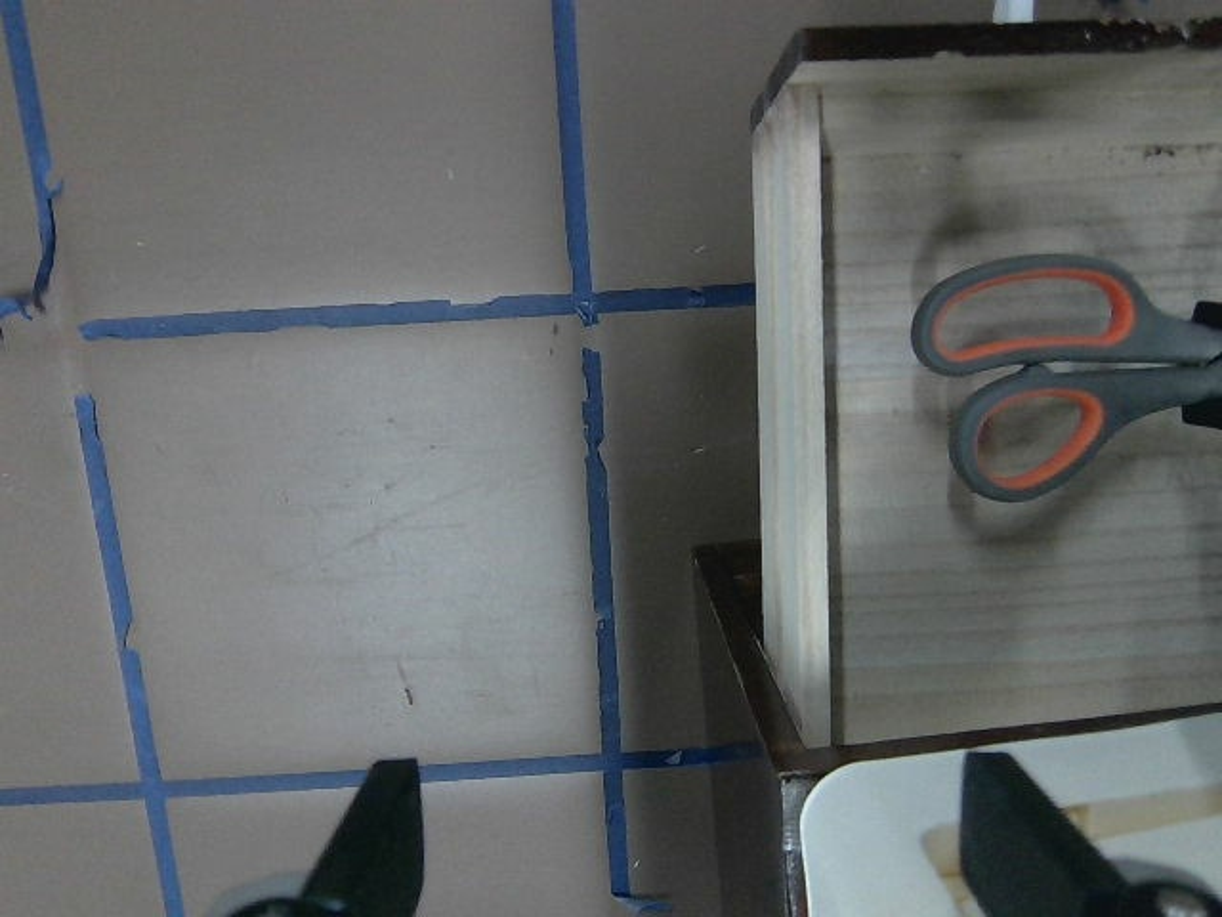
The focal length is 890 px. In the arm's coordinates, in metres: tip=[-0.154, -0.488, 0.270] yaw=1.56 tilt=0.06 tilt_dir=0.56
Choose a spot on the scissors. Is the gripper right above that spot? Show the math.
Scissors: pixel (1110, 400)
Going straight down, the gripper lands at: (625, 485)
Offset right in the picture: about 0.157 m
Offset up in the picture: about 0.051 m
Picture right, in the arm's axes = (cos(yaw), sin(yaw)) = (cos(1.56), sin(1.56)) = (0.011, 1.000)
Picture up, in the arm's axes = (-sin(yaw), cos(yaw)) = (-1.000, 0.011)
Move = offset right * picture right + offset up * picture up = 0.157 * (0.011, 1.000) + 0.051 * (-1.000, 0.011) = (-0.049, 0.158) m
Target = tip + move = (-0.154, -0.488) + (-0.049, 0.158) = (-0.203, -0.330) m
Length of the move = sqrt((-0.049)^2 + 0.158^2) = 0.165 m
Lined up (within 0.02 m)? 0.165 >= 0.02, so no
